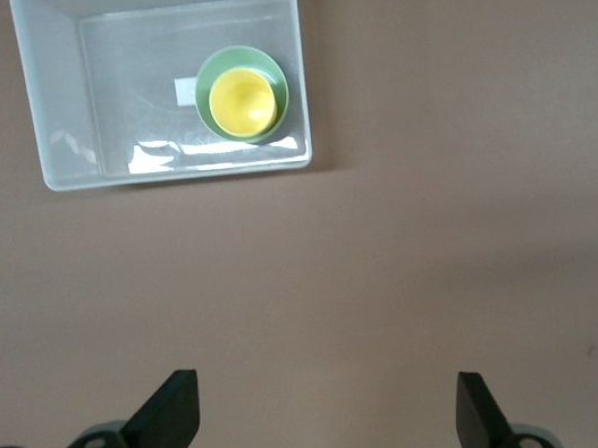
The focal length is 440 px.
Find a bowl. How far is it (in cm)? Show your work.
Pixel: (242, 56)
Edge pixels: (195, 94), (288, 94)
Apparent size = 288 - 195 = 93 px
Actual size ≈ 11.8 cm
Distance = focal length * actual size / apparent size = 440 * 11.8 / 93 = 55.8 cm
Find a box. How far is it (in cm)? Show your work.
Pixel: (44, 92)
Edge pixels: (26, 85), (301, 56)
Apparent size = sqrt((301 - 26)^2 + (85 - 56)^2) = 277 px
Actual size ≈ 32.4 cm
Distance = focal length * actual size / apparent size = 440 * 32.4 / 277 = 51.5 cm
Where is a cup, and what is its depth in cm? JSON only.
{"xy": [242, 103], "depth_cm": 52.7}
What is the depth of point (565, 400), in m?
0.643
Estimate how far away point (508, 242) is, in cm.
61.5
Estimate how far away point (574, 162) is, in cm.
60.1
